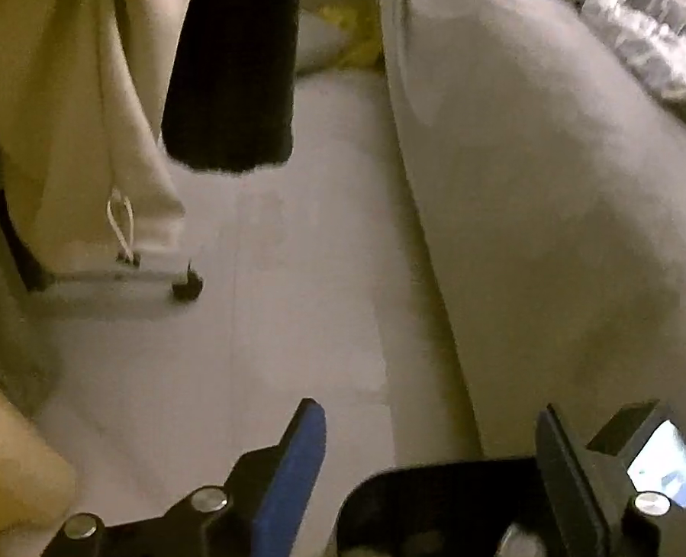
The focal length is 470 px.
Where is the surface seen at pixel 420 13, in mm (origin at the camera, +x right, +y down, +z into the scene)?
(150, -595, 923)

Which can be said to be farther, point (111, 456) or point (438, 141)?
point (438, 141)

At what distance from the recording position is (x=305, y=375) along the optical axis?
0.661 metres

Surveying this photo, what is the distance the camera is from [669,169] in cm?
39.1

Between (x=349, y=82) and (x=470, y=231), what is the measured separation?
80.2 centimetres

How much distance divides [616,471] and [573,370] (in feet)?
1.120

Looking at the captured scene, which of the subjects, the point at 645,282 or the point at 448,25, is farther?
the point at 448,25

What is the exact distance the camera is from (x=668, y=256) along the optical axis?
0.321 meters

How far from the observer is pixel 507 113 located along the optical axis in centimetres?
57.3

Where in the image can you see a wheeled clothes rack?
[128, 274]

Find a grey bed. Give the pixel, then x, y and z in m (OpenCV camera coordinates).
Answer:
[549,243], at (0.212, -0.038, 0.451)

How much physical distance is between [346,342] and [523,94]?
17.20 inches

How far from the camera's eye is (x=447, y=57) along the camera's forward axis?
2.531 ft

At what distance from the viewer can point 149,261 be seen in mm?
702

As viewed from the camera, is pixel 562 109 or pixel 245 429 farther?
pixel 245 429

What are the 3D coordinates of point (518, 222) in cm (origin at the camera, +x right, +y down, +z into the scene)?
(19.9, -6.6, 50.9)

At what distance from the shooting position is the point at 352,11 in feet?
4.600

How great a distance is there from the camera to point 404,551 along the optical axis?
0.484 metres

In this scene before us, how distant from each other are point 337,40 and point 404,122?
1.725 feet
